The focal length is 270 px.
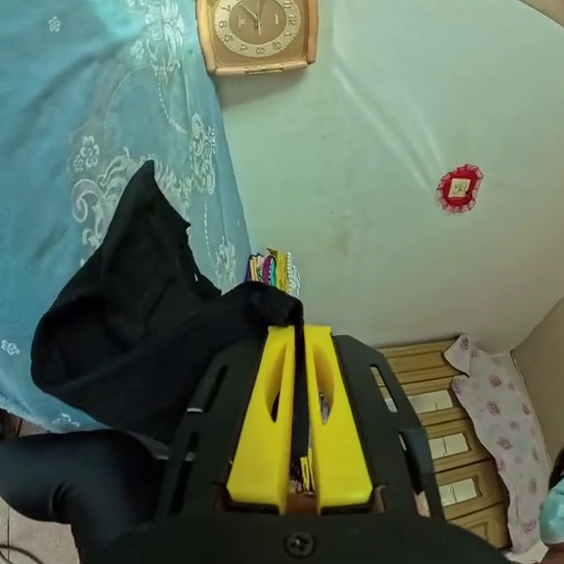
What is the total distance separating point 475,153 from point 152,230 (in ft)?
5.447

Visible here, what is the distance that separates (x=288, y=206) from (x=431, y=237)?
0.972m

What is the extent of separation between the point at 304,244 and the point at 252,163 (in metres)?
0.610

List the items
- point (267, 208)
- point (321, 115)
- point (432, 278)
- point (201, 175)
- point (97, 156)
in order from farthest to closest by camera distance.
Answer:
point (432, 278) → point (267, 208) → point (321, 115) → point (201, 175) → point (97, 156)

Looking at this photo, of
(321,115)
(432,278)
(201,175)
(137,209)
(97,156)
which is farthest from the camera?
(432,278)

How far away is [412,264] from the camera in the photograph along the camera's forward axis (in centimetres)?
187.5

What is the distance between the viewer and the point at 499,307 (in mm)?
2247

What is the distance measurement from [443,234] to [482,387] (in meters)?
1.684

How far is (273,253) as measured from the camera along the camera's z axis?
1554 millimetres

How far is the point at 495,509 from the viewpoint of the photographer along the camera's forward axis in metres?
1.350

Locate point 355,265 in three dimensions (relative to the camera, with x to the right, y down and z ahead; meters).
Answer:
(0.507, -0.126, 1.882)

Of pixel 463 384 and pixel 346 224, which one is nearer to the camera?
pixel 346 224

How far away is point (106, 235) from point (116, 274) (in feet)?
0.203

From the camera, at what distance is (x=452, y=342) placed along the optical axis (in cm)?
256.6

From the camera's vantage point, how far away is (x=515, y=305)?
222.3 cm

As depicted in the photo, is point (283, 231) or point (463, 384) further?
point (463, 384)

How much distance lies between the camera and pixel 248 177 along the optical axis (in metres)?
1.416

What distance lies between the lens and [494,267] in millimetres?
1860

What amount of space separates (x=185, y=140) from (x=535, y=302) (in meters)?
3.372

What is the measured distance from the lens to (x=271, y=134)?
1.255 metres

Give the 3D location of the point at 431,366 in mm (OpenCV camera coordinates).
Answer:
(1530, 808, 2439)

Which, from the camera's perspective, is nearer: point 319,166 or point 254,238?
point 319,166

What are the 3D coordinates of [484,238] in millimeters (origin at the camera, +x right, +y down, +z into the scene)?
(1449, -379, 1673)
